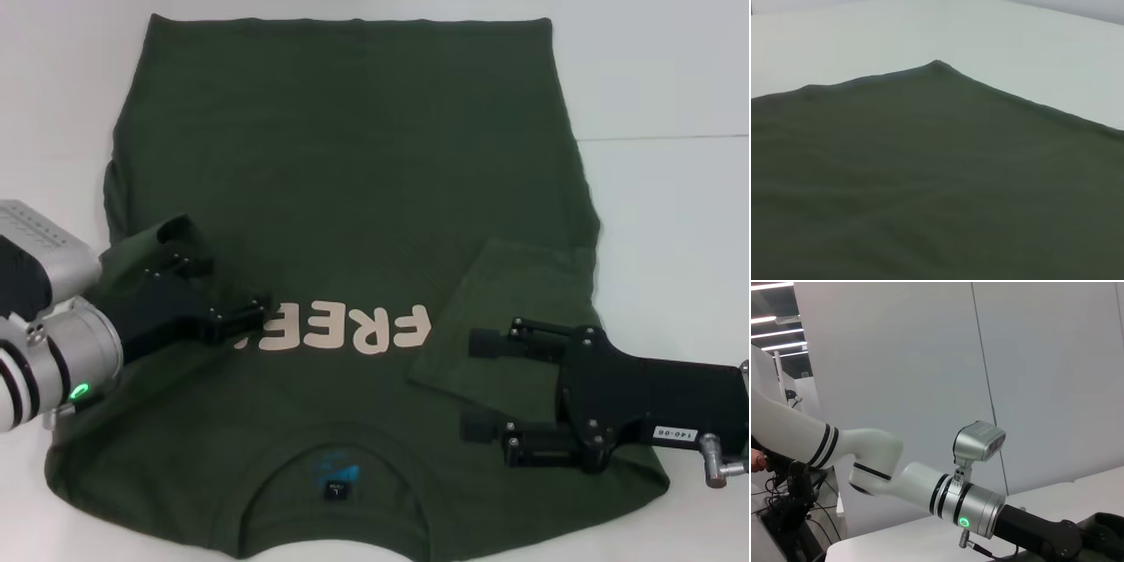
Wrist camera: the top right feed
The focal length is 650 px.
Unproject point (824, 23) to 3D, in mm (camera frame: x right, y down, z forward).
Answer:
(-160, -165, 924)

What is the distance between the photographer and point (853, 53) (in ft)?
2.583

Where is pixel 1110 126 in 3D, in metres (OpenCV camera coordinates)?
(0.149, -0.011, 0.581)

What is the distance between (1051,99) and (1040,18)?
1.211 feet

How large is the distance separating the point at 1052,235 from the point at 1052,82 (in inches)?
12.84

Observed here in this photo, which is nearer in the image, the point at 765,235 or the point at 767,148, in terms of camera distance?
the point at 765,235

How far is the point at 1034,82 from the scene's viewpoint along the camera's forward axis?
0.698 m

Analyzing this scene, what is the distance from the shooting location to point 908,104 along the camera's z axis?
0.617 meters

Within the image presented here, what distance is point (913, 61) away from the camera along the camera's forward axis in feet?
2.510

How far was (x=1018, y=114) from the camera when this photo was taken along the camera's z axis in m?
0.597

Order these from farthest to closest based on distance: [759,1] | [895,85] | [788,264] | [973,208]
[759,1]
[895,85]
[973,208]
[788,264]

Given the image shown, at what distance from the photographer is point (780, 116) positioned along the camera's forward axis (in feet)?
1.896

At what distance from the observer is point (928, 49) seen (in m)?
0.813

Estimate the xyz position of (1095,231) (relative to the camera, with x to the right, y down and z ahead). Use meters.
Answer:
(0.096, 0.056, 0.406)

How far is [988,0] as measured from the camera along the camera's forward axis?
1101 millimetres

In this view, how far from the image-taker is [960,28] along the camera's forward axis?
91.4 centimetres

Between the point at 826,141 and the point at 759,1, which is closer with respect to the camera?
the point at 826,141

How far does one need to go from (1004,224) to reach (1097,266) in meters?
0.064

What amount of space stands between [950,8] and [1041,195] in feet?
2.108

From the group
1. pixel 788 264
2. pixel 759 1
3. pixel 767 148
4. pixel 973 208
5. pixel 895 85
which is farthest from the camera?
pixel 759 1

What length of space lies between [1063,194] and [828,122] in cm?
22.2

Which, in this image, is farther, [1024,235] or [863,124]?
[863,124]

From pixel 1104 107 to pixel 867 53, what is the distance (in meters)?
0.297
